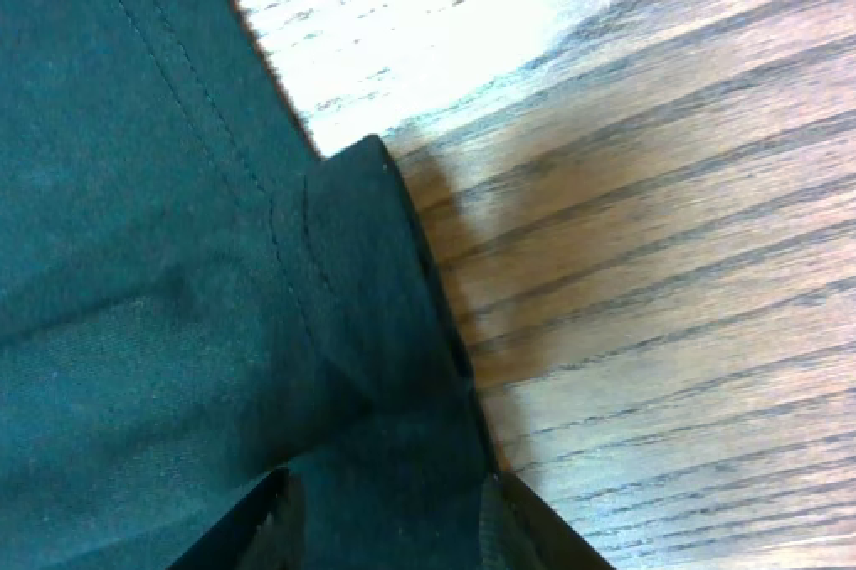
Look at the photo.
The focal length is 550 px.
Question: how far should the hand go to the side and up or down to be in front of the black fabric near x=76, y=253
In mm, please. Just the number. Count left and up as positive.
Answer: (69, 31)

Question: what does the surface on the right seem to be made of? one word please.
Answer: wood

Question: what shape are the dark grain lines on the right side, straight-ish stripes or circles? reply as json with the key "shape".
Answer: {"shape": "straight-ish stripes"}

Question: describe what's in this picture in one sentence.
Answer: a dark teal piece of stitched fabric lies partly folded on a wood-grain surface, with the dark tips of a gripper at the bottom edge.

Question: In gripper-forward terms, how far away is the black fabric near x=76, y=253 from the tips? In mm, please. Just the number.
Answer: 41

